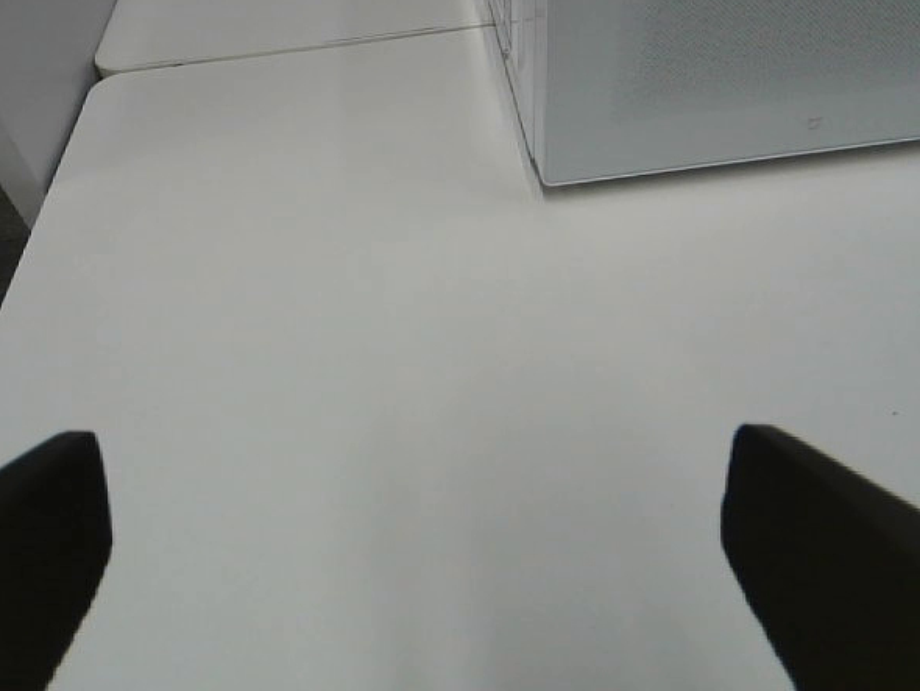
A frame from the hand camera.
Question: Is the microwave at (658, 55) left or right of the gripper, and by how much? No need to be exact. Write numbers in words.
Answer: Fourteen centimetres to the right

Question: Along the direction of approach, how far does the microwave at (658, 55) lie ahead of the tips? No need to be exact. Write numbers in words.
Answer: Thirty-six centimetres

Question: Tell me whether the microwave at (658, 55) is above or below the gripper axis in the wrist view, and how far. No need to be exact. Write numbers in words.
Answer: Four centimetres up

